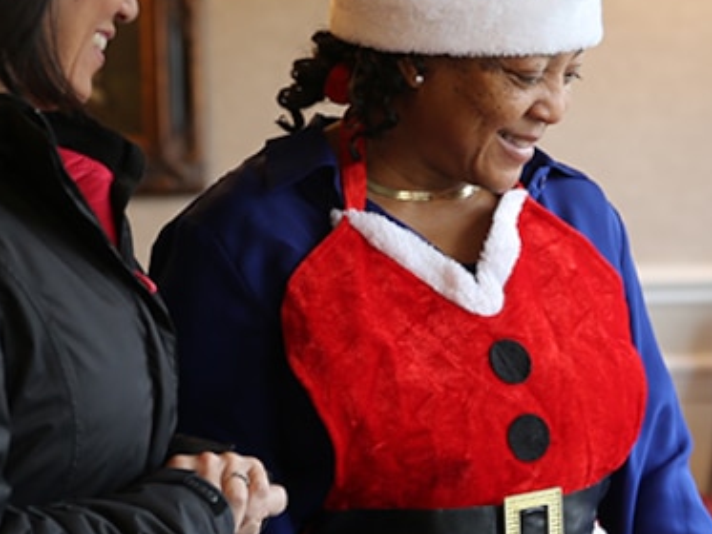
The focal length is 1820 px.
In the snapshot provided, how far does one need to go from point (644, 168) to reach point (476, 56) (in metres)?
3.47

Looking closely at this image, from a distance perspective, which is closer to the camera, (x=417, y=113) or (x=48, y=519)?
(x=48, y=519)

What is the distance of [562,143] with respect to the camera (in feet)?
17.1

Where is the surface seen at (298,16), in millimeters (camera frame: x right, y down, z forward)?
(-162, -716, 5229)

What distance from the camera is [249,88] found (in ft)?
17.3

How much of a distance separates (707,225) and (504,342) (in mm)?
3566

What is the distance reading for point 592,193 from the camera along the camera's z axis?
1.96m

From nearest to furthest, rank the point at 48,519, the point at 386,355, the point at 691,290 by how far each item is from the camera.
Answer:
the point at 48,519
the point at 386,355
the point at 691,290

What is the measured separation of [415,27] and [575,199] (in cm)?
27

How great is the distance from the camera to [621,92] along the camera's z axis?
519 centimetres

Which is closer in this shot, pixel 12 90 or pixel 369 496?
pixel 12 90

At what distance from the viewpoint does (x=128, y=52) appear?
5250 mm

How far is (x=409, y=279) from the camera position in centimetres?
178

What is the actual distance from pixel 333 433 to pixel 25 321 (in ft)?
1.61

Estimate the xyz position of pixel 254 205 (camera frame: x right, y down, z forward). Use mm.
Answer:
(-99, -61, 1798)

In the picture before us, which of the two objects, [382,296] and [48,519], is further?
[382,296]

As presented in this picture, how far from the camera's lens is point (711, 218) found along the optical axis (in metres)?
5.21

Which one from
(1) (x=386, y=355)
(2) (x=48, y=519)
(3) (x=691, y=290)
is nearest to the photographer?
(2) (x=48, y=519)

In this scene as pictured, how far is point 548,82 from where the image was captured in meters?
1.85

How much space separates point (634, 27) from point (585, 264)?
11.2 feet

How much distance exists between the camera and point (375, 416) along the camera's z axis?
5.62ft

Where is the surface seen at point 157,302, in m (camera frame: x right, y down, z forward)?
(-0.15, 0.03, 1.40)

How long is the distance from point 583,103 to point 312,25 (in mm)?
805
